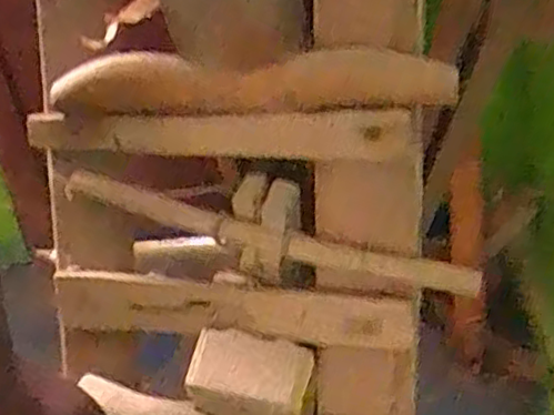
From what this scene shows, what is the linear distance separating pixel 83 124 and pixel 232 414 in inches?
7.68

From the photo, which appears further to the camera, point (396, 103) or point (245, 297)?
point (245, 297)

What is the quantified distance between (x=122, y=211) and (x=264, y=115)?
0.369 ft

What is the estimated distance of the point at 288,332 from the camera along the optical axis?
435mm

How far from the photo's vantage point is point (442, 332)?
1.072 meters

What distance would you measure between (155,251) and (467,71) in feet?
1.661

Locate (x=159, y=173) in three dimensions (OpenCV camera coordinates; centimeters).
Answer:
(-6.9, -2.0, 44.0)

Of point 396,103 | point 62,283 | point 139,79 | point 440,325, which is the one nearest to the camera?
point 396,103

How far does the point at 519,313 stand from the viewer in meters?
1.006

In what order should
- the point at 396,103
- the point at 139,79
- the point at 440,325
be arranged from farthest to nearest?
the point at 440,325, the point at 139,79, the point at 396,103

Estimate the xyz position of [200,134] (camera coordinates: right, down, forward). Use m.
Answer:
(-0.044, -0.042, 0.427)

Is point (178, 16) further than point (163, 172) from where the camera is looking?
No

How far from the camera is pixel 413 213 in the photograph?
0.408 metres

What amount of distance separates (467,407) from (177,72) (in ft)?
2.274

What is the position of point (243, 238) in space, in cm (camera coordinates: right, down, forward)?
(-1.9, 1.8, 43.3)

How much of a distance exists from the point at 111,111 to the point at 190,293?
0.118 metres

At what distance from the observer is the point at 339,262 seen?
42.2 centimetres

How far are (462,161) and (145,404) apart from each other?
2.117ft

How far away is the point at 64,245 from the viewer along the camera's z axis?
47.3cm

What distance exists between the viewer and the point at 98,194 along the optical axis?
45.5cm

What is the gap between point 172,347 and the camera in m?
0.459

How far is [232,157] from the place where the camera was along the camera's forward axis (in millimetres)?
428

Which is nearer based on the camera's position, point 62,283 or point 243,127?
point 243,127
